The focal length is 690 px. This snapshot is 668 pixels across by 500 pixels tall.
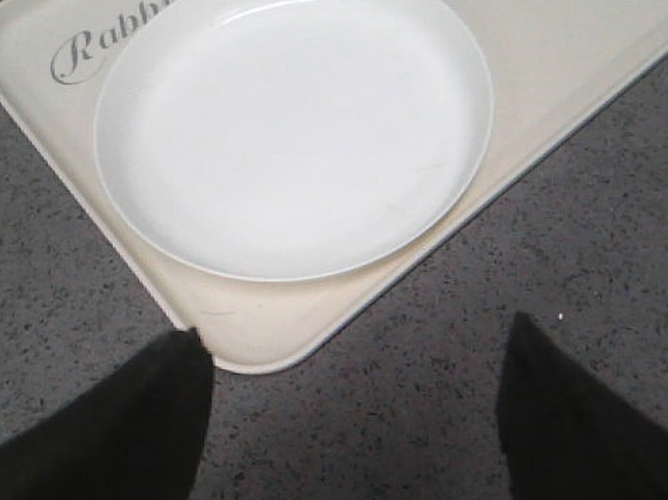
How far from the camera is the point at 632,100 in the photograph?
12.77 inches

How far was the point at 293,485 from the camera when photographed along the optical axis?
0.26m

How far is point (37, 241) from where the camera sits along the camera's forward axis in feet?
1.06

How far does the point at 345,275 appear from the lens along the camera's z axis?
0.29m

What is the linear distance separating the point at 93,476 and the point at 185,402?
0.085ft

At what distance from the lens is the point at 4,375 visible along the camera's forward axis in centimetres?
29.4

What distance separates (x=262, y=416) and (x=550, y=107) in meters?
0.19

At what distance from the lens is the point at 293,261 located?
0.30 m

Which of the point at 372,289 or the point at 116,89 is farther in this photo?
the point at 116,89

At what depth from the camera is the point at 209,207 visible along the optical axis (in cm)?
31.9

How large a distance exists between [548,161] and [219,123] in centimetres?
15.9

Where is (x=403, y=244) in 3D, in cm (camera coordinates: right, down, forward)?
(2.9, -0.2, 28.5)

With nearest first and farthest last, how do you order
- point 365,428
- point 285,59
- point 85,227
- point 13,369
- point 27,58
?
point 365,428 → point 13,369 → point 85,227 → point 285,59 → point 27,58

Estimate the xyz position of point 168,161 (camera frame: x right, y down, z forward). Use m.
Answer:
(-0.080, -0.043, 0.334)

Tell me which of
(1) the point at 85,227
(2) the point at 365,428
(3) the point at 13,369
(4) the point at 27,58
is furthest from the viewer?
(4) the point at 27,58

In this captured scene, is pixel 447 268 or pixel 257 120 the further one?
pixel 257 120

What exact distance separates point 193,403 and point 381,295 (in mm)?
185

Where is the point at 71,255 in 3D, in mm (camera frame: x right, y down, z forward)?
(-119, 2, 318)

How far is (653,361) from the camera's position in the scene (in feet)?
0.88

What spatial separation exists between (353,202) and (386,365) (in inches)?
2.99

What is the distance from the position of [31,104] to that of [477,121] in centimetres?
22.6

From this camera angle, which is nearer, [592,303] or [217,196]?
[592,303]

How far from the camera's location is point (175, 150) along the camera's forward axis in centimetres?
33.7
